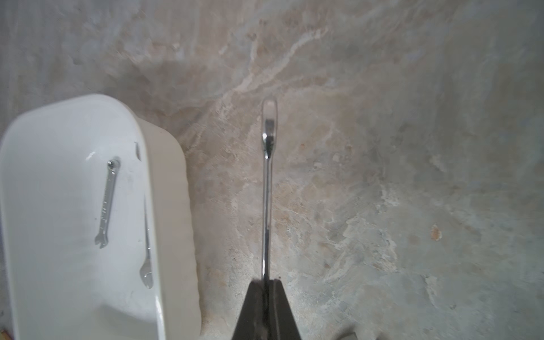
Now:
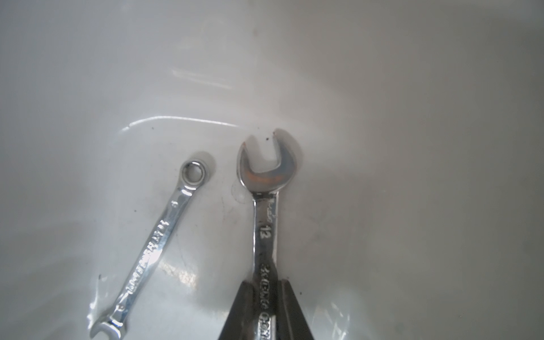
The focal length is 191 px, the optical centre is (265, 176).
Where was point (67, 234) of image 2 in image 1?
[89, 200]
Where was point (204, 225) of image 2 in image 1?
[127, 183]
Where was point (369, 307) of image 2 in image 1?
[198, 202]
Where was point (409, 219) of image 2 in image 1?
[202, 154]
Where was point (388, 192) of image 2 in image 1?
[188, 145]
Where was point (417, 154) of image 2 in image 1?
[194, 124]
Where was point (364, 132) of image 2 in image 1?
[170, 124]
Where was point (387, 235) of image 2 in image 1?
[195, 165]
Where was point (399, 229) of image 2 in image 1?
[199, 160]
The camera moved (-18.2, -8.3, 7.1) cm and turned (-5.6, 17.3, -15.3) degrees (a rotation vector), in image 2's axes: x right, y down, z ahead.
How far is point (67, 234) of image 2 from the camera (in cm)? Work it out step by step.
Match in image 1: (89, 200)
Lens distortion: small
With the camera's turn undone = (89, 200) rotated by (5.6, -17.3, 15.3) degrees = (-64, 108)
Disparity in x = -64 − 67 = -131 px
Pixels from centre = -64 − 265 = -329 px
Depth = (focal length × move right − pixels from centre × move ahead) ÷ disparity = (191 × (-18.2) − (-329) × 7.1) ÷ (-131) = (-3476.2 − (-2335.9)) ÷ (-131) = -1140.3 ÷ (-131) = 8.7 cm
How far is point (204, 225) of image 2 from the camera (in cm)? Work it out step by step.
Match in image 1: (127, 183)
Lens distortion: small
With the camera's turn undone = (127, 183) rotated by (5.6, -17.3, 15.3) degrees = (15, 104)
Disparity in x = 15 − 204 = -189 px
Pixels from centre = 15 − 265 = -250 px
Depth = (focal length × move right − pixels from centre × move ahead) ÷ disparity = (191 × (-18.2) − (-250) × 7.1) ÷ (-189) = (-3476.2 − (-1775)) ÷ (-189) = -1701.2 ÷ (-189) = 9.0 cm
